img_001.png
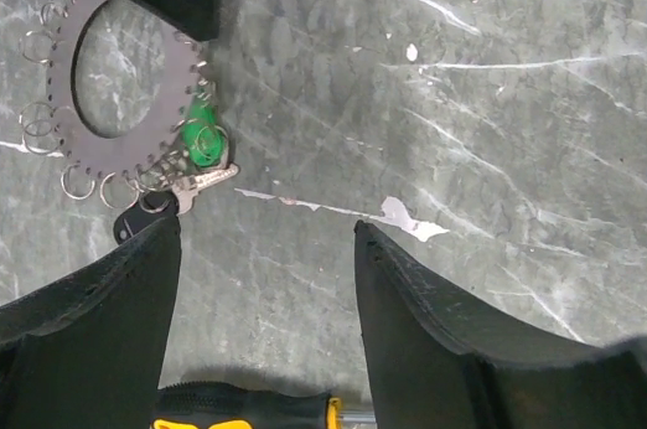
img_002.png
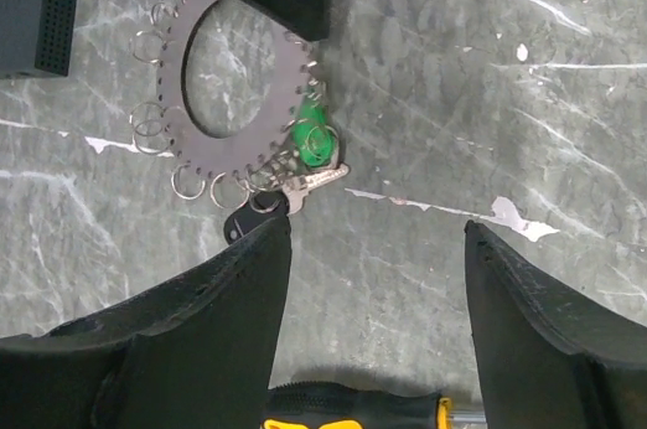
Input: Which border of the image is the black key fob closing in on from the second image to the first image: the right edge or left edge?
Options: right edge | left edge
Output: left edge
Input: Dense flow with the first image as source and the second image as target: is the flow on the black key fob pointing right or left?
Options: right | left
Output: right
